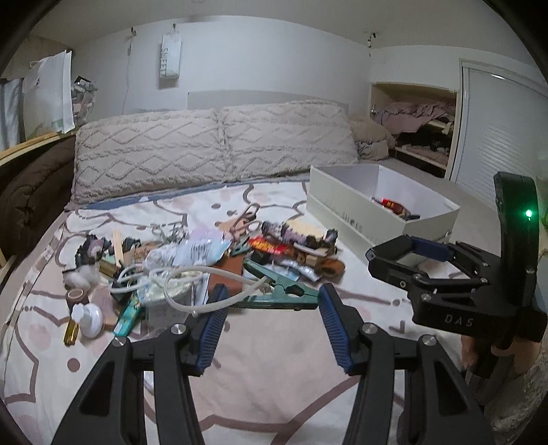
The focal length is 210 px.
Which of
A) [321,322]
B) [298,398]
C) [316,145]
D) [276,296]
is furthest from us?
[316,145]

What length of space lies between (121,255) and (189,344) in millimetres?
363

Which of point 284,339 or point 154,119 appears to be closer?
point 284,339

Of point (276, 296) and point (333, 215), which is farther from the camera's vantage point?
point (333, 215)

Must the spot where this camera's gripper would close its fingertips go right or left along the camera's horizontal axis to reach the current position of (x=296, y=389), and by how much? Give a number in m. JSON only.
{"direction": "right", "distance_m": 0.026}

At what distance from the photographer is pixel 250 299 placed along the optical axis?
11.4cm

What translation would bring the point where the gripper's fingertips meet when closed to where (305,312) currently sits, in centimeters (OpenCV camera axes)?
(4.6, 7.1, 14.1)

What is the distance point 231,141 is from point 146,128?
37.0 cm

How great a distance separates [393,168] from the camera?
3.504 feet

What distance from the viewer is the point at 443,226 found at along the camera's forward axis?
13.06 inches

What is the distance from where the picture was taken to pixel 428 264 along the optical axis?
13.62 inches

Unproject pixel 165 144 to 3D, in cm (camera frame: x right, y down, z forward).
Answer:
(-40.0, -33.8, 66.6)

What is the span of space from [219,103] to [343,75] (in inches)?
37.85

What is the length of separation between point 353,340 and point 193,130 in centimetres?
87.0

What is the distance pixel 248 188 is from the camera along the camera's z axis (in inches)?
23.09

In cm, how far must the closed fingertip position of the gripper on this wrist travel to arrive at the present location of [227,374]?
13.9

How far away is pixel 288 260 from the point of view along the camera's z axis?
1.131ft

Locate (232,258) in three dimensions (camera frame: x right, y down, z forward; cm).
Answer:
(-6.5, 3.8, 33.8)

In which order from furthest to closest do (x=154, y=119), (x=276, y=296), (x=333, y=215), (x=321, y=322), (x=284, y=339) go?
(x=154, y=119) → (x=333, y=215) → (x=321, y=322) → (x=284, y=339) → (x=276, y=296)

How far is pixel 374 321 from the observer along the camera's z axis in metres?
0.249

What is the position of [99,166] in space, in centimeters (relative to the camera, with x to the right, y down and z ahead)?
(-62.8, -24.9, 54.4)

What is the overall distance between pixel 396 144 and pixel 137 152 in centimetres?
164.8

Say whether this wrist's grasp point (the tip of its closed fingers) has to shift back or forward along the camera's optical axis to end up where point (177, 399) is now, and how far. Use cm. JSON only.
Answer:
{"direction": "back", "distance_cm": 8.8}

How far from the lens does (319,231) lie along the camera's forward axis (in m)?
0.417

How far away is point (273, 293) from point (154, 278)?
0.205 m

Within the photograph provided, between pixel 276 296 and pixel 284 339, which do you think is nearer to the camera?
pixel 276 296

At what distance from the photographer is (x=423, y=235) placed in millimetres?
310
